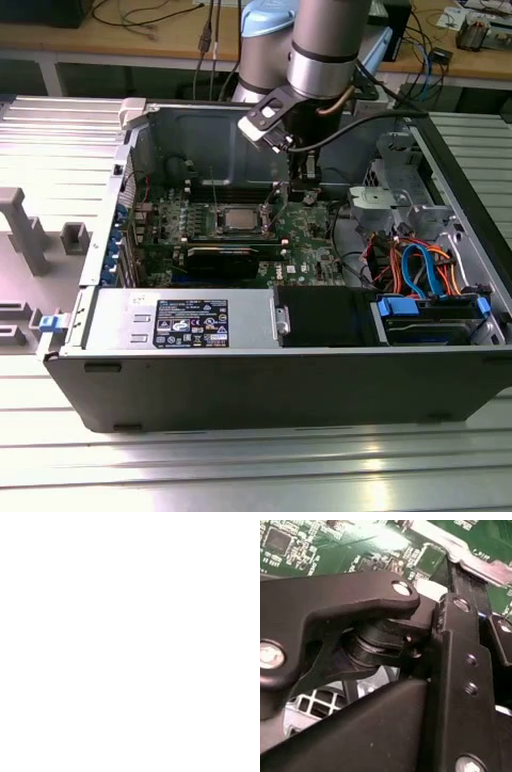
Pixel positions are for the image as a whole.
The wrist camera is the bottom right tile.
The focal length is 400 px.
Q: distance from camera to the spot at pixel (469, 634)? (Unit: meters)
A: ~0.111 meters
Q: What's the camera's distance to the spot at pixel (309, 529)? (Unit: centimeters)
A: ~19.9 centimeters
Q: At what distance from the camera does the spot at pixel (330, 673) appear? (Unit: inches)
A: ~4.3 inches
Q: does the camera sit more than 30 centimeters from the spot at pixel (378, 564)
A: no
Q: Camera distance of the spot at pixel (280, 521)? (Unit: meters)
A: ~0.198 meters
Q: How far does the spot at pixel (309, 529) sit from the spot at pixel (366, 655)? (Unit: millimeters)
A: ~107 millimeters
